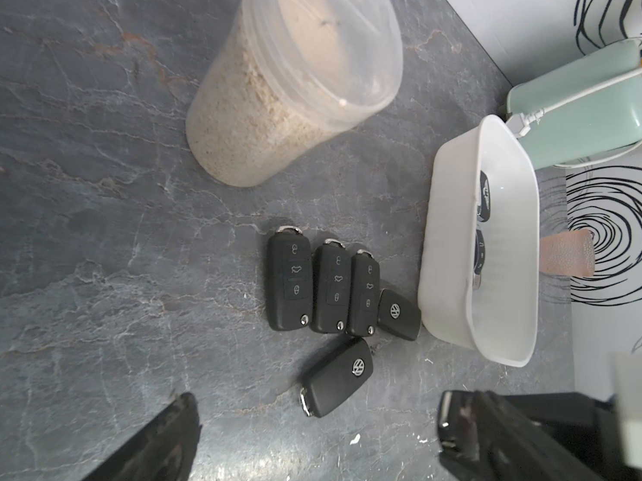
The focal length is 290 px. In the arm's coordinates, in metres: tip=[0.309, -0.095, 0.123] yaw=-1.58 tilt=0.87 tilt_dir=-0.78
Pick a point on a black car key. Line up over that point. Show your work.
Black car key: pixel (342, 371)
Where the gripper would land: (218, 343)
Gap right in the picture: about 0.088 m
Gap up in the picture: about -0.028 m
Picture right, in the arm's axes = (cos(yaw), sin(yaw)) = (cos(-1.58), sin(-1.58)) = (-0.009, -1.000)
Picture up, in the arm's axes = (-sin(yaw), cos(yaw)) = (1.000, -0.009)
Move = gap right * picture right + gap up * picture up = 0.088 * (-0.009, -1.000) + (-0.028) * (1.000, -0.009) = (-0.029, -0.088) m
Goal = tip + move = (0.309, -0.095) + (-0.029, -0.088) = (0.280, -0.183) m
Distance to move = sqrt((-0.029)^2 + (-0.088)^2) = 0.093 m
Lined up to begin with (within 0.02 m)? 0.093 >= 0.02, so no
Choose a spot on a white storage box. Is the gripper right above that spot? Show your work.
White storage box: pixel (486, 319)
Where the gripper would land: (218, 343)
Gap right in the picture: about 0.341 m
Gap up in the picture: about -0.014 m (measured in the arm's xy plane; from this camera angle, the point appears above the landing spot)
Picture right, in the arm's axes = (cos(yaw), sin(yaw)) = (cos(-1.58), sin(-1.58)) = (-0.009, -1.000)
Picture up, in the arm's axes = (-sin(yaw), cos(yaw)) = (1.000, -0.009)
Move = gap right * picture right + gap up * picture up = 0.341 * (-0.009, -1.000) + (-0.014) * (1.000, -0.009) = (-0.017, -0.341) m
Goal = tip + move = (0.309, -0.095) + (-0.017, -0.341) = (0.292, -0.436) m
Distance to move = sqrt((-0.017)^2 + (-0.341)^2) = 0.341 m
Lined up (within 0.02 m)? 0.341 >= 0.02, so no
